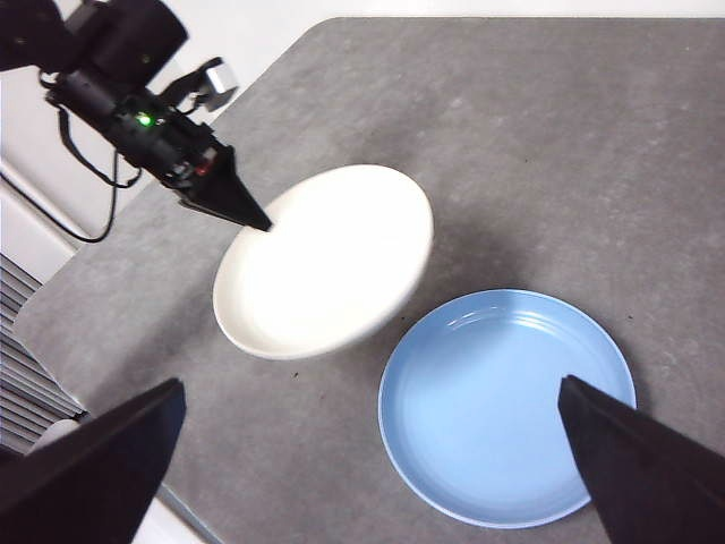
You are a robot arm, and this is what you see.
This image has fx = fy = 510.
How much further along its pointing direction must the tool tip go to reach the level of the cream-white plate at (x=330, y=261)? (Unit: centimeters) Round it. Approx. 31 centimeters
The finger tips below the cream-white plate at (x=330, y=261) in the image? Yes
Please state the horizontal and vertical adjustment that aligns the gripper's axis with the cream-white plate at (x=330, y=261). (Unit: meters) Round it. Left by 0.04 meters, then down by 0.08 meters
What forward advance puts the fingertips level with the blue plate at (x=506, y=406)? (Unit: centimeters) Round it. Approx. 24 centimeters
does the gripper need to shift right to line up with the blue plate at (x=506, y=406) Yes
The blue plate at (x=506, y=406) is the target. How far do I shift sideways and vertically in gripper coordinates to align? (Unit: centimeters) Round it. Right by 11 centimeters, then down by 18 centimeters
